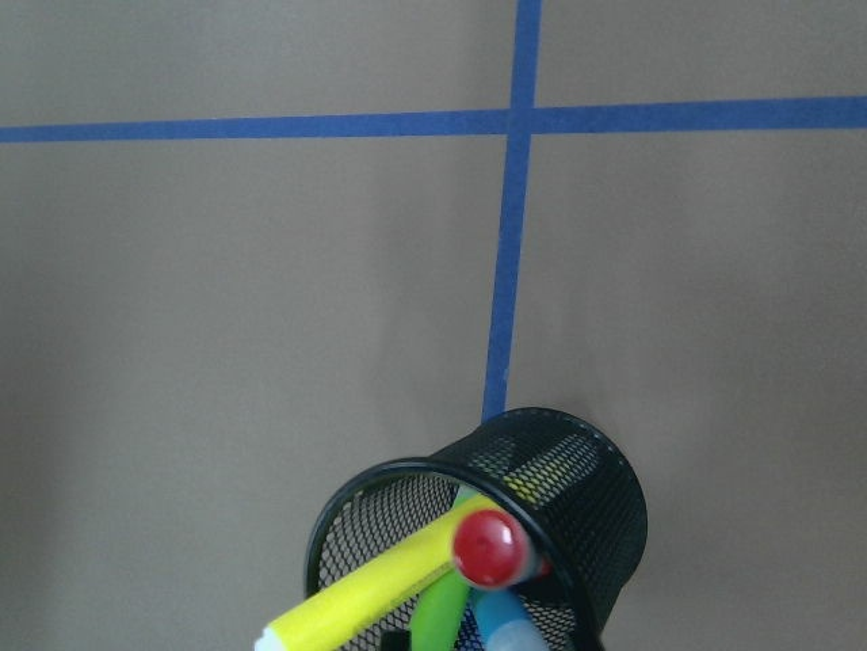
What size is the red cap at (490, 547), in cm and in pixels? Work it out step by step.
True span ≈ 2.3 cm
Opposite edges: (475, 511), (507, 586)
Span in pixels = √((507 − 475)² + (586 − 511)²) = 82 px
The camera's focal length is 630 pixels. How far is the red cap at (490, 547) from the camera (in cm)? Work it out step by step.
Depth = focal length × true span ÷ span in pixels = 630 × 2.3 ÷ 82 = 17.7 cm
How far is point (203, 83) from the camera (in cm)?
33.0
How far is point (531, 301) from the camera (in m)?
0.252
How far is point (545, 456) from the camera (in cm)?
21.2
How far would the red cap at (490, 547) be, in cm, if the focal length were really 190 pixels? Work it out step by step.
Depth = focal length × true span ÷ span in pixels = 190 × 2.3 ÷ 82 = 5.3 cm
